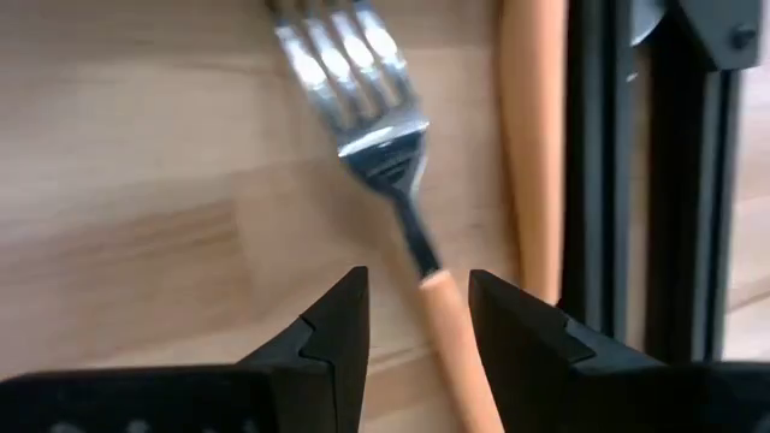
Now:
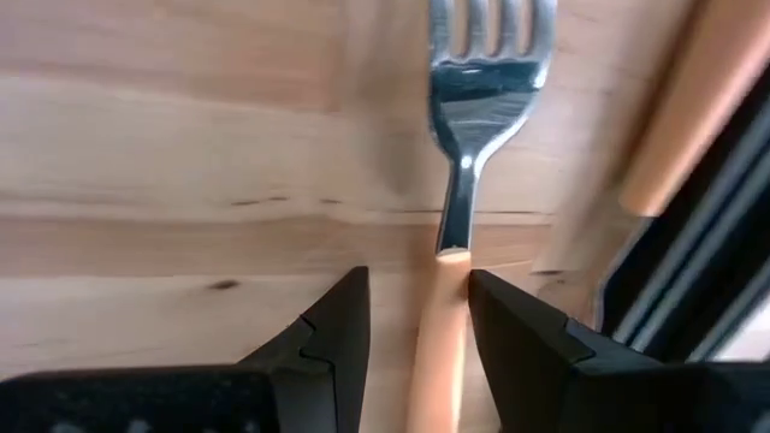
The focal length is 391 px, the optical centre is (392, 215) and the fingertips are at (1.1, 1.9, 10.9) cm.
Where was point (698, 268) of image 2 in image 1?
[637, 315]
